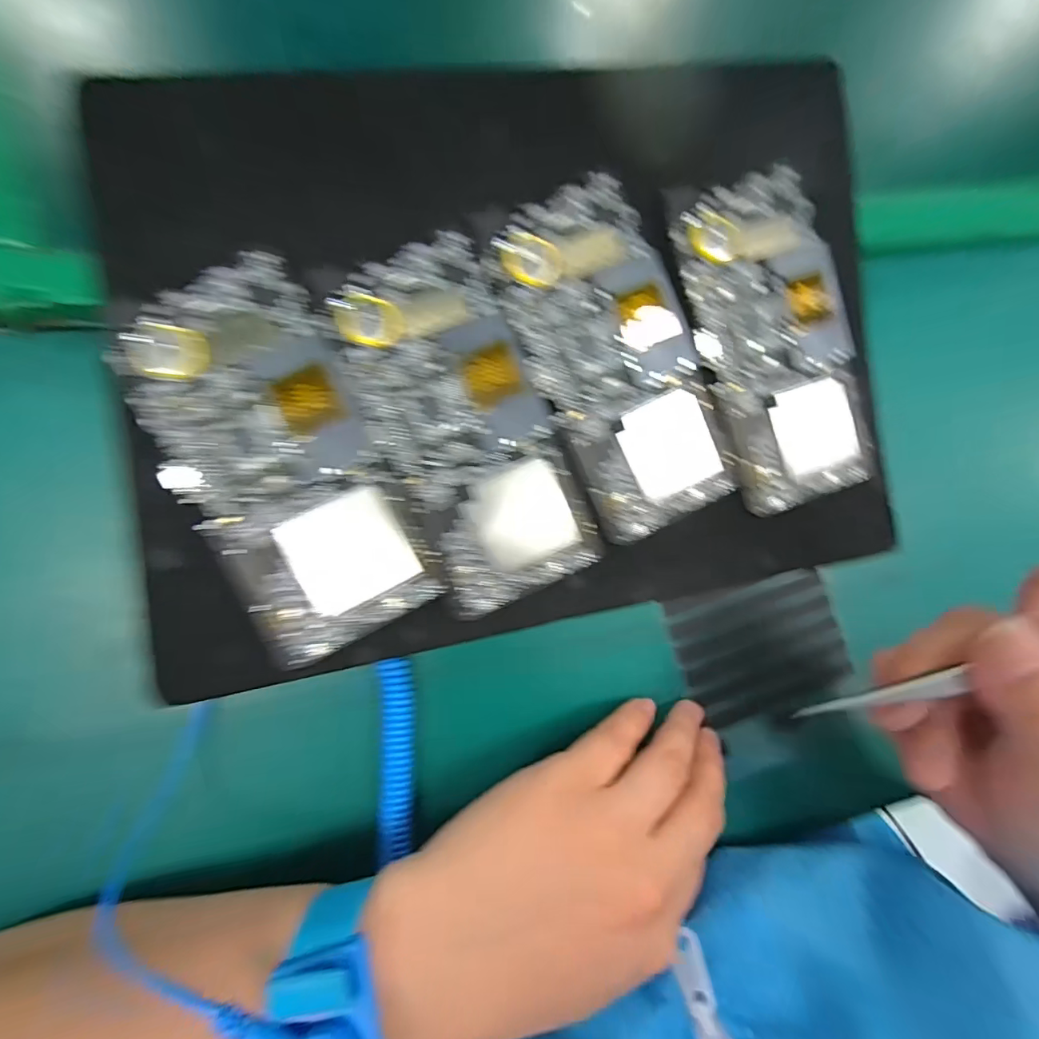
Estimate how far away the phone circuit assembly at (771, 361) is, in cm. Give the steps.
Endpoints: (736, 182), (814, 498)
True span ≈ 15.8 cm
Span in pixels = √((814 − 736)² + (498 − 182)²) = 325 px
Focal length ≈ 480 px
Depth = focal length × true span ÷ span in pixels = 480 × 15.8 ÷ 325 = 23.3 cm
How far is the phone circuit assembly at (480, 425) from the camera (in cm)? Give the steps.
Endpoints: (393, 255), (539, 590)
True span ≈ 15.4 cm
Span in pixels = √((539 − 393)² + (590 − 255)²) = 365 px
Depth = focal length × true span ÷ span in pixels = 480 × 15.4 ÷ 365 = 20.3 cm
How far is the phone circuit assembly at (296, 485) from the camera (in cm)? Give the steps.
Endpoints: (186, 286), (362, 638)
True span ≈ 15.6 cm
Span in pixels = √((362 − 186)² + (638 − 286)²) = 394 px
Depth = focal length × true span ÷ span in pixels = 480 × 15.6 ÷ 394 = 19.0 cm
